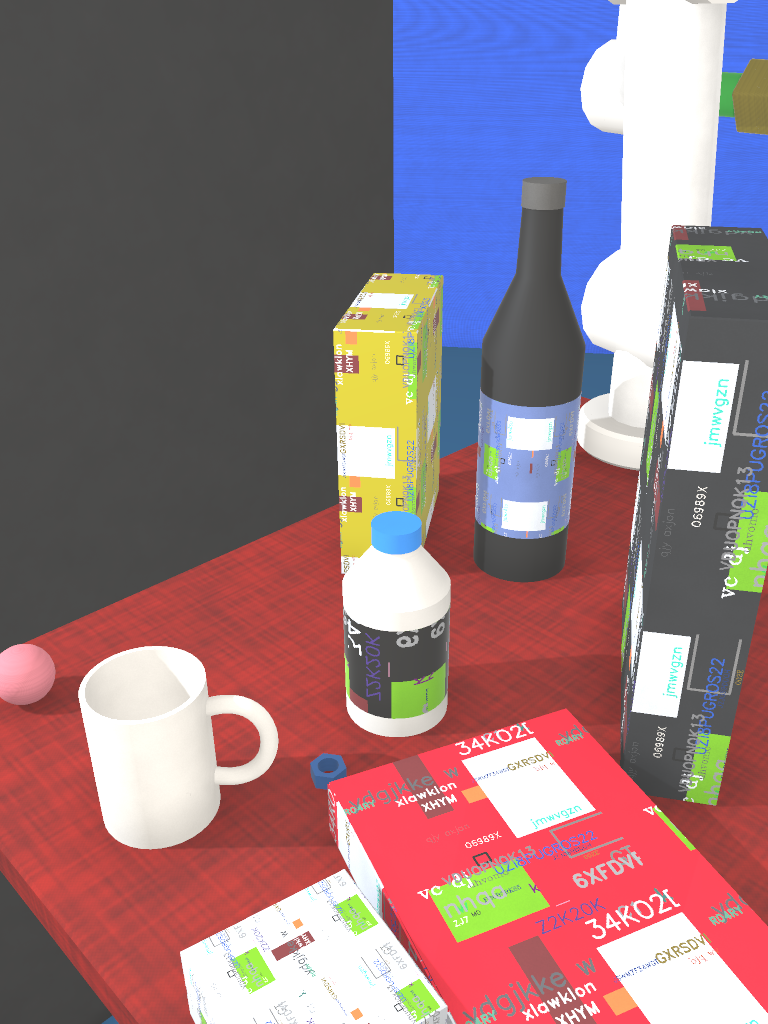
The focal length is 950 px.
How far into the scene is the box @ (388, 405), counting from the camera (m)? about 0.694 meters
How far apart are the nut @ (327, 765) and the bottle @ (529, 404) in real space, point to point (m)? about 0.293 meters
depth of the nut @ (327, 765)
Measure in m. about 0.570 meters
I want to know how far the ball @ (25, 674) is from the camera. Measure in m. about 0.607 meters
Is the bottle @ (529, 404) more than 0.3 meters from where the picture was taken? yes
